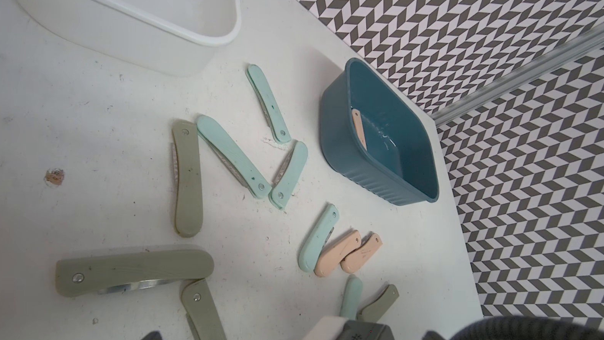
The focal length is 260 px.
State whether the white storage box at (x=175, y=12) appears left or right of the gripper.
Answer:
left
So how far away from us is the white storage box in this picture (inches)? Number only.
Answer:
10.8
How far above or below the gripper's pointing line is the white storage box in the wrist camera image (inches)? Number only. Use signs: + is down.
Answer:
-4.9
